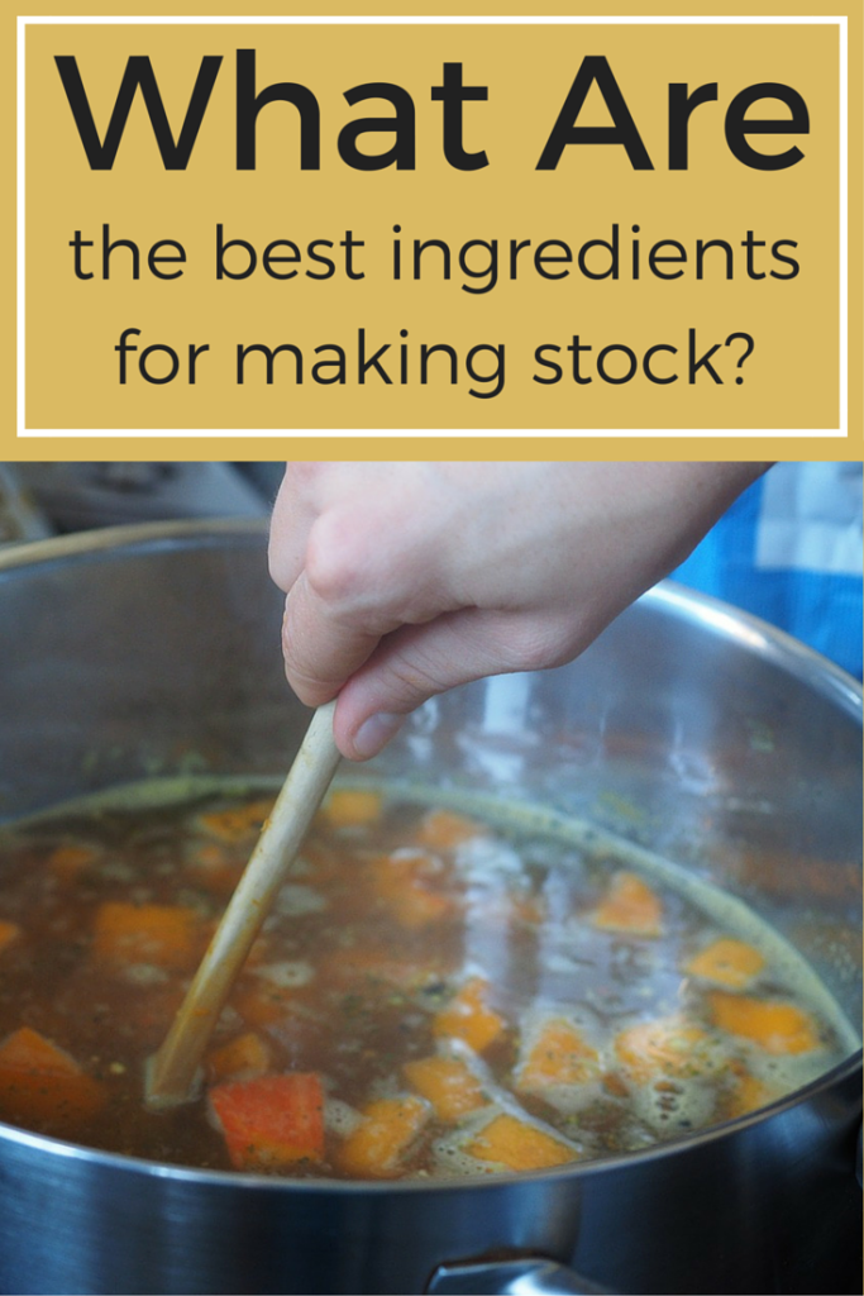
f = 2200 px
The direct distance between the surface at 746,641 and the wooden spoon at 242,915 works out to 31.3 cm.
The camera sees the surface at 606,819 at a depth of 109.6 cm.
In this image, the depth of the wooden spoon is roughly 75.5 cm.
The surface at 752,897 is at a depth of 104.1 cm.
Between the surface at 667,1056 and the surface at 606,819, the distance is 20.2 cm.
The surface at 746,641 appears at a camera distance of 97.2 cm.
The depth of the surface at 667,1056 is 91.3 cm.
